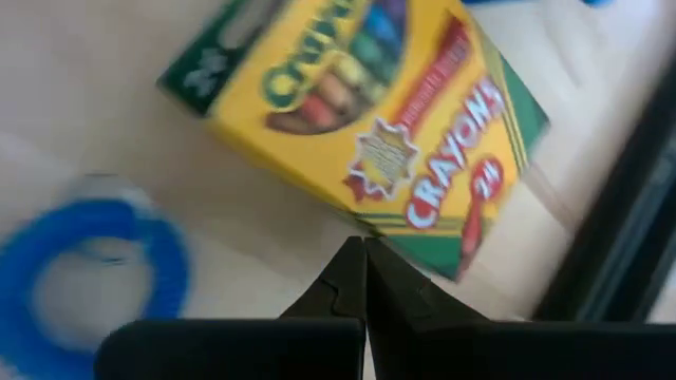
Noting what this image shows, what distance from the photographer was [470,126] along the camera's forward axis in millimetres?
120

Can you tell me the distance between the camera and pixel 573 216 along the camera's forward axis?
18.7cm

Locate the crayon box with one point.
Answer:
[372,225]

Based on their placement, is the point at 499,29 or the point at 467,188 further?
the point at 499,29

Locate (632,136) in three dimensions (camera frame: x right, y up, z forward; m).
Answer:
(0.173, 0.033, 0.199)

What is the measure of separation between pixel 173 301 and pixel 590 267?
0.20 metres

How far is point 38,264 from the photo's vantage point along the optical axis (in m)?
0.09

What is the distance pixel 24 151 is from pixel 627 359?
119mm

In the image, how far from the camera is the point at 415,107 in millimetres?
106

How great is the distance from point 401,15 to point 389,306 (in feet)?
0.27

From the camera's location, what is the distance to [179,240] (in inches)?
3.96

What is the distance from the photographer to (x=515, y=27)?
14.7cm

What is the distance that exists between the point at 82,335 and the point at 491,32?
0.18 meters

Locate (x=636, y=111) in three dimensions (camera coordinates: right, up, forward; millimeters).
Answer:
(176, 48, 199)

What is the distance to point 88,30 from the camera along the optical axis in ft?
0.28

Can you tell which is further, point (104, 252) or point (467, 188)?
point (467, 188)

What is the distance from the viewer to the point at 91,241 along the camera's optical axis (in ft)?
0.30

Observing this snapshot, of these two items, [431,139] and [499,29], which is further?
[499,29]
